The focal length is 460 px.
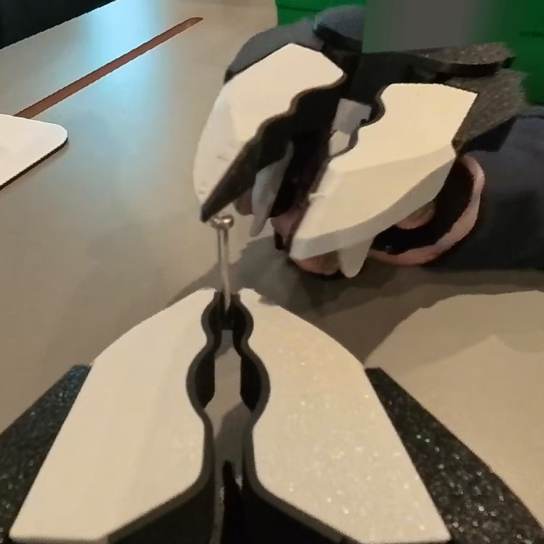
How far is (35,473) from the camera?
0.214 feet

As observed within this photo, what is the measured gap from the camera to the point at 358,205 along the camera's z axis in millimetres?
120

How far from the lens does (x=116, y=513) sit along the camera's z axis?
6.1 centimetres

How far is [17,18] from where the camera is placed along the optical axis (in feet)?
3.454

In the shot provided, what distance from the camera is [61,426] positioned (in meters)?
0.075

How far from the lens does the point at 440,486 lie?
2.80 inches
